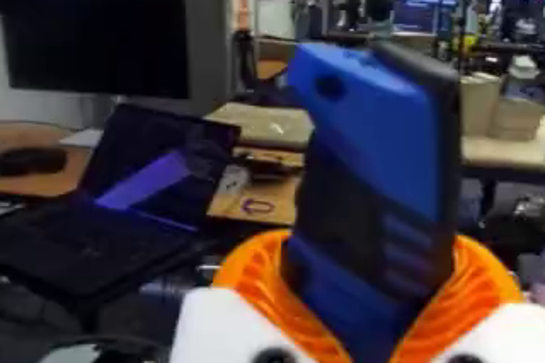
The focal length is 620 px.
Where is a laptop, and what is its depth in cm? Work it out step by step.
Location: (79, 246)
Edges: (14, 281), (228, 126)
Apparent size = sqrt((228 - 14)^2 + (281 - 126)^2) = 264 px
Actual size: about 41.0 cm
Distance from the camera = focal length * actual size / apparent size = 620 * 41.0 / 264 = 96.3 cm
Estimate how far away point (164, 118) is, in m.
1.157
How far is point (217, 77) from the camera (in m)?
2.933
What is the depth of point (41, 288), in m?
0.860
